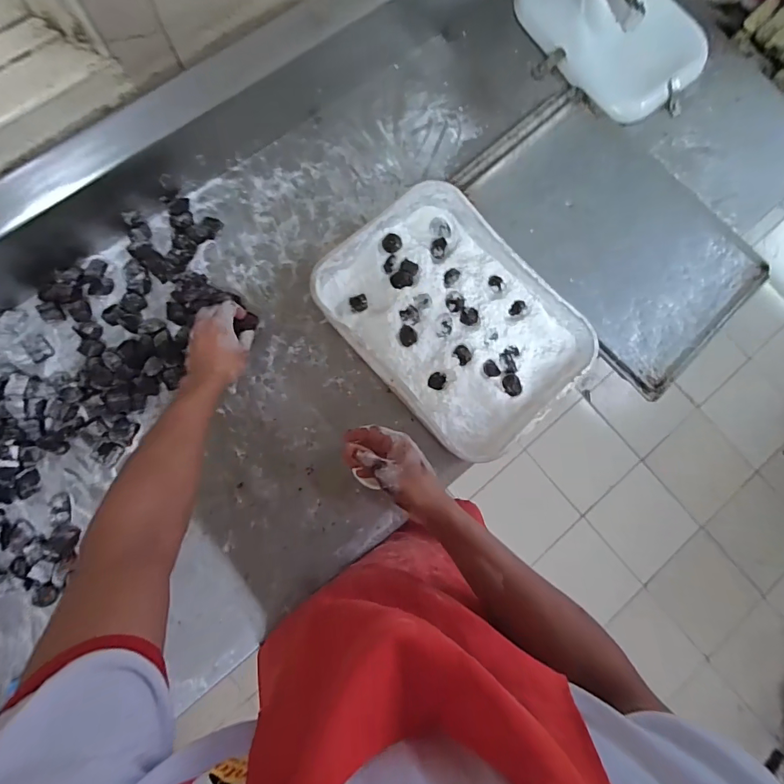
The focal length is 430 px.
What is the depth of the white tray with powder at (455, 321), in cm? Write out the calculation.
Edges: (364, 225), (545, 414)
True size: about 40.8 cm
Apparent size = sqrt((545 - 364)^2 + (414 - 225)^2) = 262 px
Distance from the camera = focal length * true size / apparent size = 430 * 40.8 / 262 = 67.0 cm
